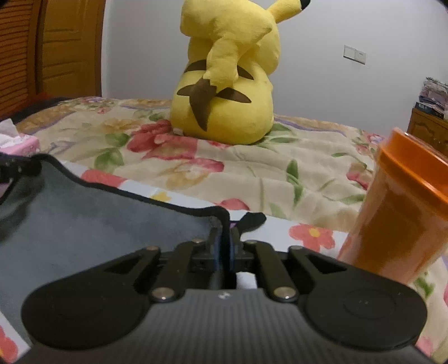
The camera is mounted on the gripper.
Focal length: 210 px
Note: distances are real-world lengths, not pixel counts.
Q: Give me the direct distance from the point at x=160, y=155 to the point at x=263, y=166.
A: 18.6 centimetres
Q: Find the depth of the orange lidded cup at x=397, y=207.
A: 7.7 centimetres
Q: is the point at x=263, y=166 further away than 30 centimetres from cam
True or false?
A: true
Q: closer to camera: the point at x=92, y=193 or the point at x=322, y=198?
A: the point at x=92, y=193
